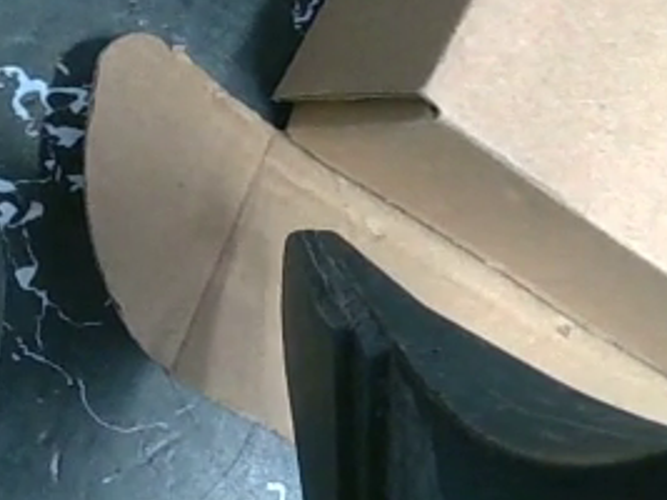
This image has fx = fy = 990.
(1) From the camera's point of view, which is nearer: the spot at pixel [625, 281] or the spot at pixel [515, 448]?
Solution: The spot at pixel [515, 448].
(2) Is the spot at pixel [103, 413] at less than 80 millimetres from the camera?
Solution: No.
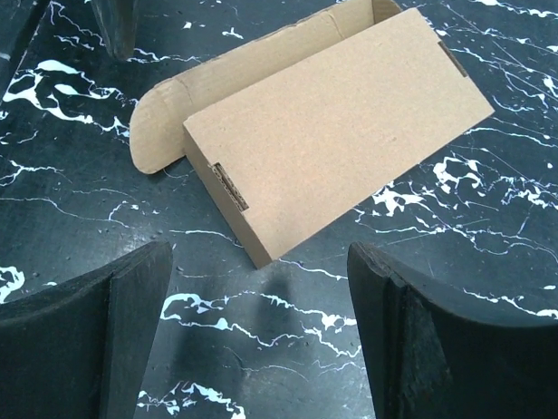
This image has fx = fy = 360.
(3) From the camera's point of view, which is nearer: the spot at pixel [354, 262] or the spot at pixel [63, 60]?
Solution: The spot at pixel [354, 262].
(4) Is the spot at pixel [503, 90] at less than 200 millimetres from the camera?
Solution: No.
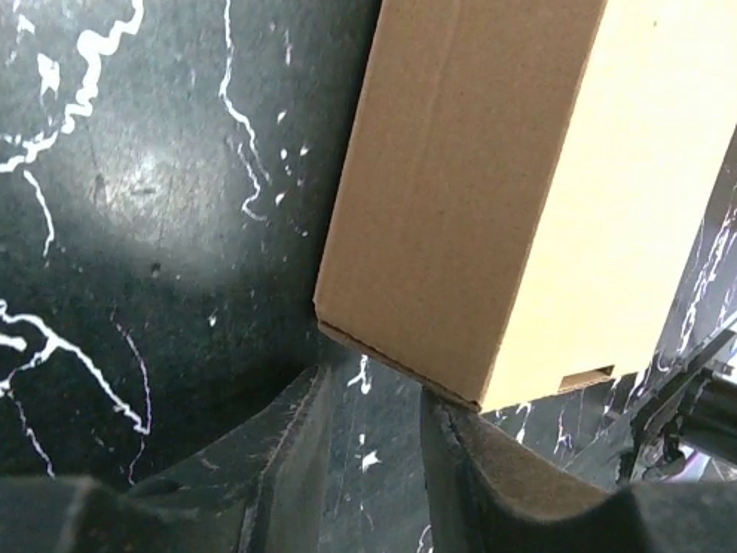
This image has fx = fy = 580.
(5) From the camera's point of view, which is nearer: the spot at pixel [556, 144] or the spot at pixel [357, 45]?
Solution: The spot at pixel [556, 144].
(6) Is the spot at pixel [26, 351] at less than 200 millimetres from the camera?
Solution: Yes.
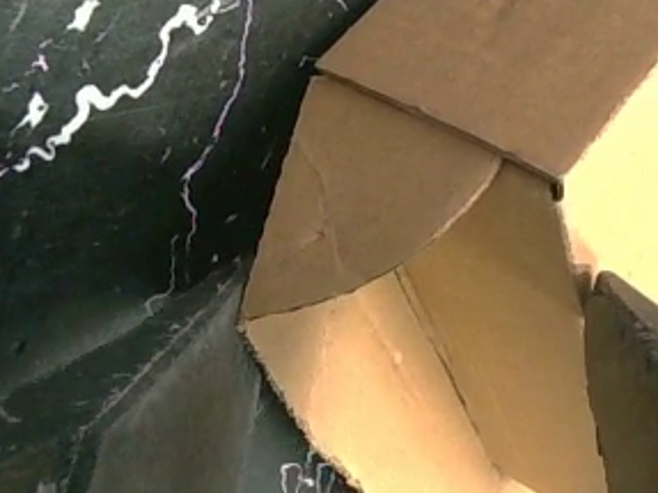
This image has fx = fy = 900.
(7) From the camera's point of view, which is nearer: the spot at pixel [546, 459] or the spot at pixel [269, 244]?
Solution: The spot at pixel [269, 244].
(8) Is the spot at pixel [303, 439] at less than 410 millimetres from the camera?
Solution: Yes.
